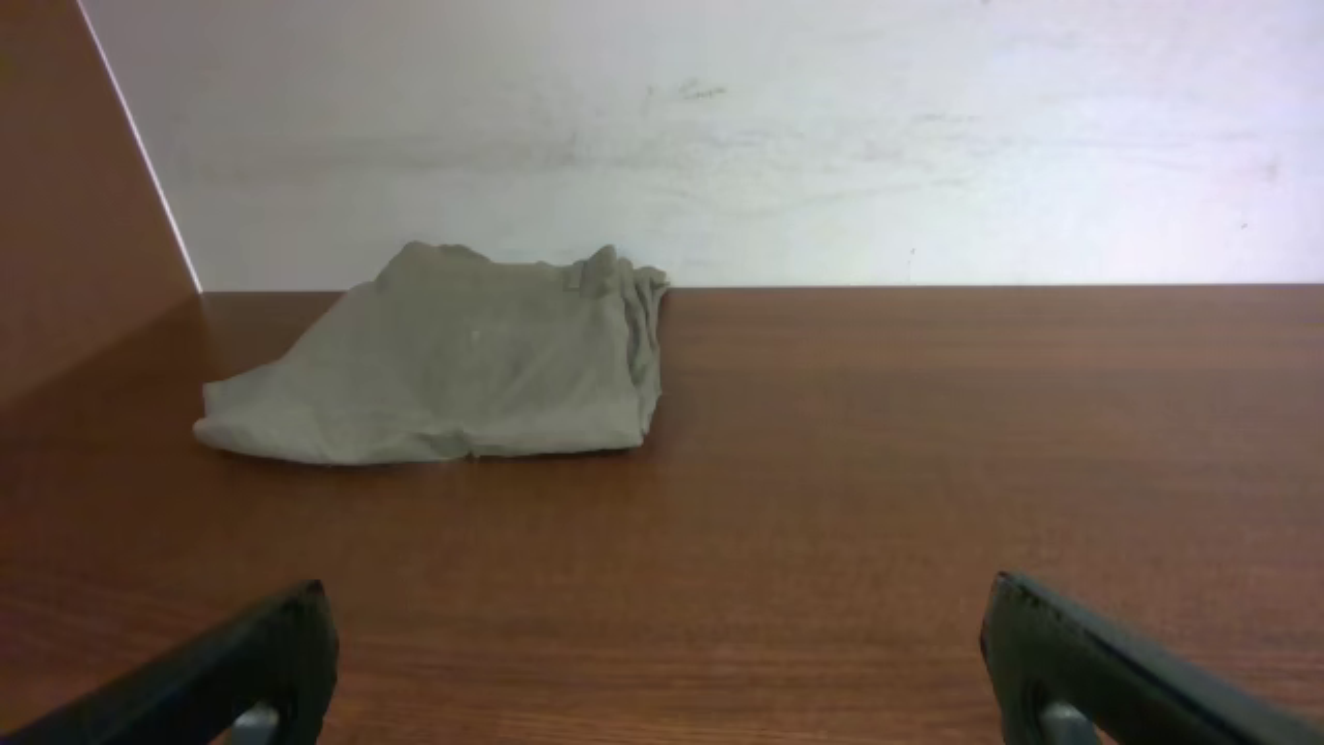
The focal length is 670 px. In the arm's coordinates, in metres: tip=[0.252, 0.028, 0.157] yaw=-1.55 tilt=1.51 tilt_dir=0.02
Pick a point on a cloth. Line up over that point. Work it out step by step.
Cloth: at (476, 354)
Spot straight below the gripper: below the image
Offset right in the image ≈ -0.135 m
Offset up in the image ≈ 0.344 m
Image right, in the arm's axes = (cos(yaw), sin(yaw)) = (cos(-1.55), sin(-1.55)) = (0.021, -1.000)
Image up, in the arm's axes = (-sin(yaw), cos(yaw)) = (1.000, 0.021)
Move = offset right × image right + offset up × image up = -0.135 × (0.021, -1.000) + 0.344 × (1.000, 0.021) = (0.341, 0.142) m
New position = tip + move = (0.252, 0.028) + (0.341, 0.142) = (0.593, 0.170) m
Length of the move = √(0.341² + 0.142²) = 0.369 m
Lined up already (within 0.02 m)? 0.369 ≥ 0.02, so no
